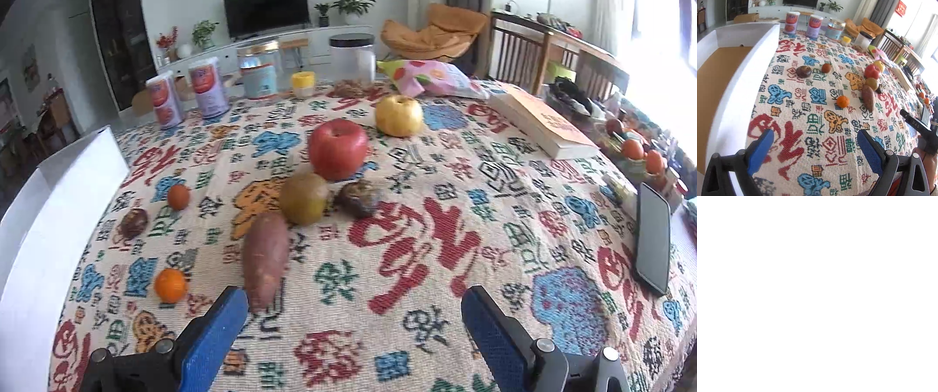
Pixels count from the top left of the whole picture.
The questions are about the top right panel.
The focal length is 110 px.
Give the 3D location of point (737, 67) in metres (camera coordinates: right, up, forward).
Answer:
(-0.241, 0.093, 0.247)

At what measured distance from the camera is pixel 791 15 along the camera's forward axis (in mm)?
377

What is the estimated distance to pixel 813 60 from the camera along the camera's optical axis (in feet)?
1.200

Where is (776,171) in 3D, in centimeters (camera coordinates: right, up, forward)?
(-7.2, -13.1, 14.8)

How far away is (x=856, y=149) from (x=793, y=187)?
0.158 m

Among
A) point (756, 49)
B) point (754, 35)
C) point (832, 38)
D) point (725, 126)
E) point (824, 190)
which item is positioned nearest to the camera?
point (725, 126)

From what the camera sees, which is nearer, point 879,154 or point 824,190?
point 879,154

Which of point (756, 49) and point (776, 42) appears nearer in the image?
point (756, 49)

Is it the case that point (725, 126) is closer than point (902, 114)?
Yes

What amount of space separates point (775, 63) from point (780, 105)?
0.156 m

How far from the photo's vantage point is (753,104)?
8.08 inches

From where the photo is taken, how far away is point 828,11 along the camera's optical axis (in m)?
2.088

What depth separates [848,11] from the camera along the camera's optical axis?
2.055 metres

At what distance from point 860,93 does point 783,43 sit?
1.169ft

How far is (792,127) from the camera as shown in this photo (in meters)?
0.209

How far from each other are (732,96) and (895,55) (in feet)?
7.779

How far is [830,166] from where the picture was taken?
0.180 meters

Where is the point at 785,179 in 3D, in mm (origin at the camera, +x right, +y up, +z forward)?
(-56, -145, 143)

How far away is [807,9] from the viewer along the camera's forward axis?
1.948m

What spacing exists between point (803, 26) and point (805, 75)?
2.362 m

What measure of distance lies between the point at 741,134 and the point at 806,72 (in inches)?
8.74

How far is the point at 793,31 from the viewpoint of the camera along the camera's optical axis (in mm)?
453

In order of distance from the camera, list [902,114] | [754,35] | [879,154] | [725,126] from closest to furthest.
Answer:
[879,154], [725,126], [902,114], [754,35]
